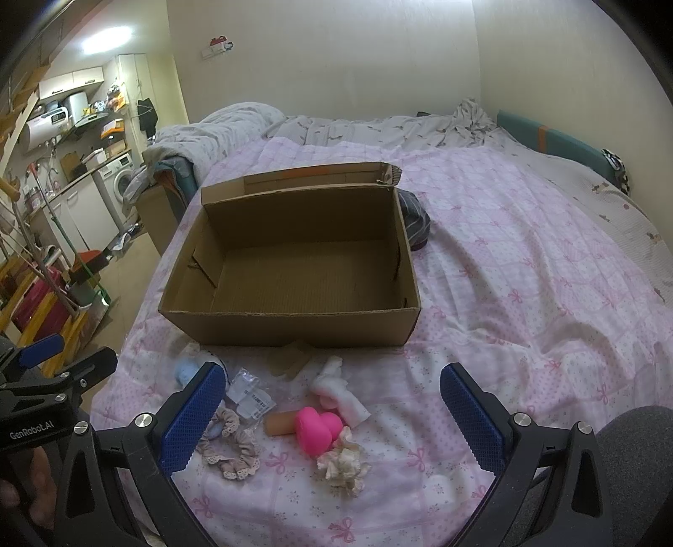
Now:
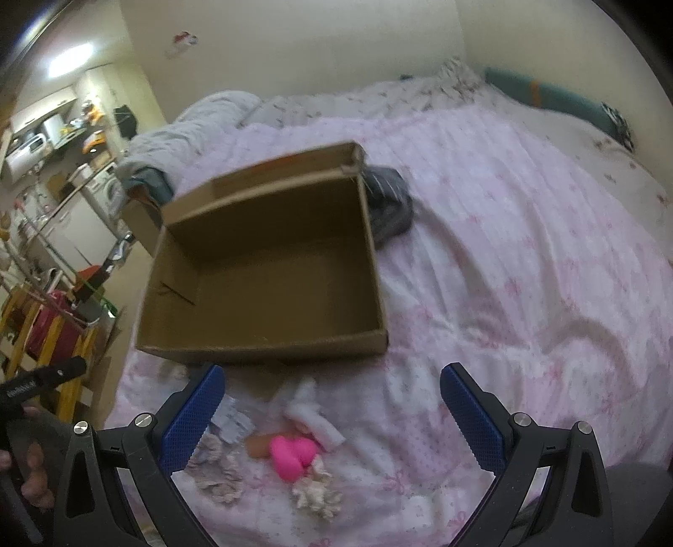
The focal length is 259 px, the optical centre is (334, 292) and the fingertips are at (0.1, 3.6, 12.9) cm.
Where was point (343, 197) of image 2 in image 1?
[376, 202]
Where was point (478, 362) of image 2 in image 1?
[488, 353]
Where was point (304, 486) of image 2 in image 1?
[331, 458]
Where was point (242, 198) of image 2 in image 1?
[282, 191]
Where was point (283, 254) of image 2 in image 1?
[309, 250]
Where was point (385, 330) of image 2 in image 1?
[419, 307]
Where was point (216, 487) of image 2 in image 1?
[228, 463]
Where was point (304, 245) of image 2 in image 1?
[331, 245]
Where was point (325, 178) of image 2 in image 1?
[360, 185]
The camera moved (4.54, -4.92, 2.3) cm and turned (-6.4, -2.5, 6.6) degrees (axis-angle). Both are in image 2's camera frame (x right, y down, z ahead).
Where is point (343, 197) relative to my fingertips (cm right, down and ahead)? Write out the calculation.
In image 1: (376, 202)
Lens distortion: too large to triangulate
Estimated depth ≈ 29.4 cm
Right of the camera ≈ 1.0 cm
Down from the camera ≈ -11.3 cm
Offset = (right, down, depth) − fingertips = (1.0, -11.3, 29.4) − (0.1, 3.6, 12.9) = (0.9, -14.9, 16.5) cm
Between the fingers? no
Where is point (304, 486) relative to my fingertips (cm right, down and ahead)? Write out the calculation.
In image 1: (331, 458)
Lens distortion: too large to triangulate
Estimated depth ≈ 17.5 cm
Right of the camera ≈ -2.6 cm
Down from the camera ≈ 16.7 cm
Offset = (right, down, depth) − fingertips = (-2.6, 16.7, 17.5) − (0.1, 3.6, 12.9) = (-2.7, 13.1, 4.6) cm
Between the fingers? no
